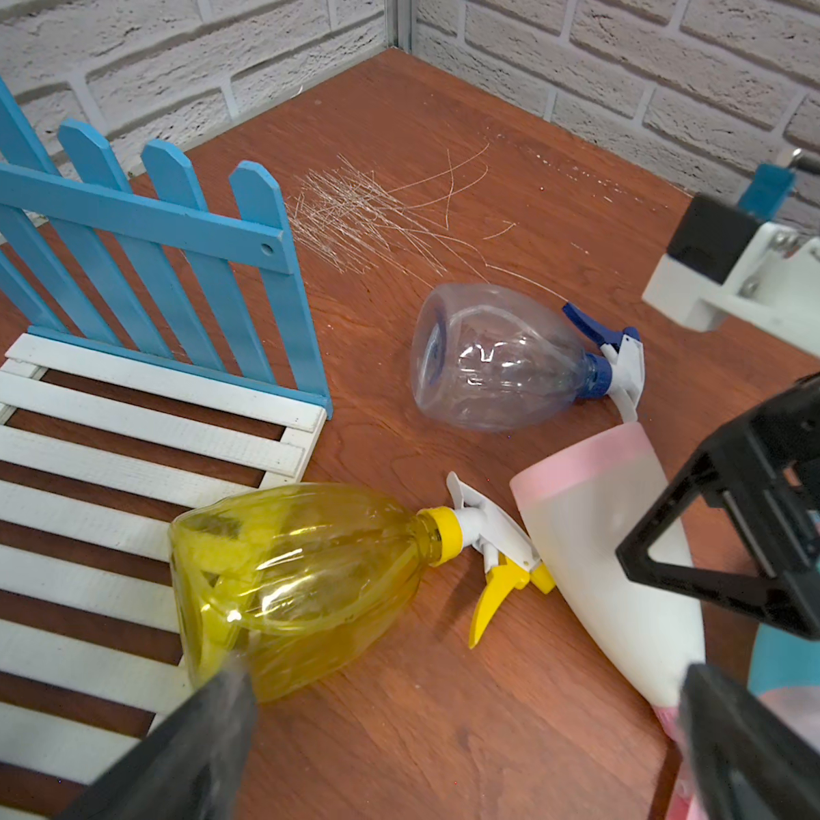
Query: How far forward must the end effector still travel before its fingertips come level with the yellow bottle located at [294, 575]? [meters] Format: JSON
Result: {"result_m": 0.087}
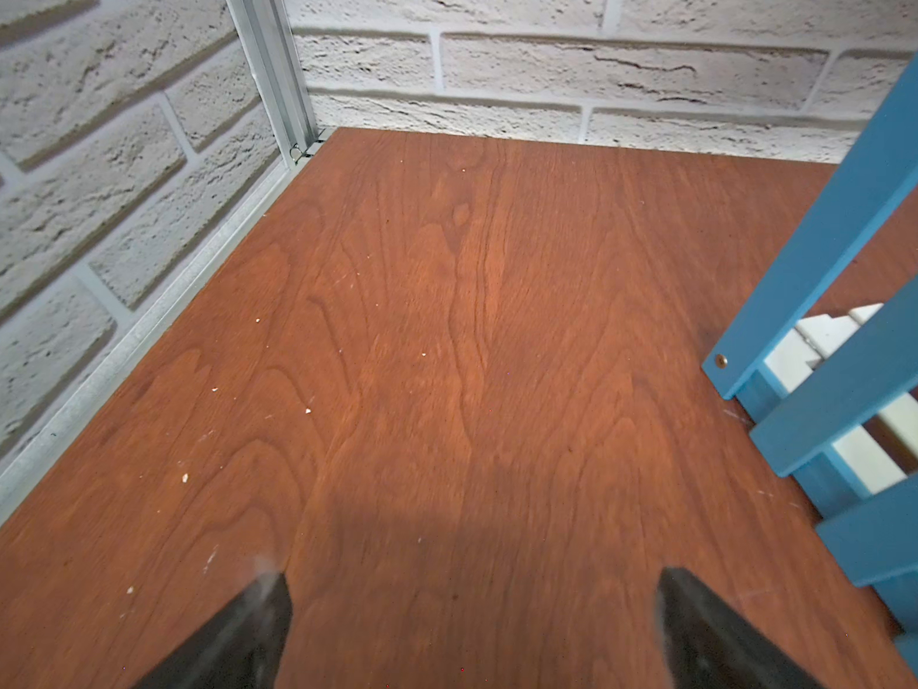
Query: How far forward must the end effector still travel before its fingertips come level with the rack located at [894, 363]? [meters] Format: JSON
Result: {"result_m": 0.047}
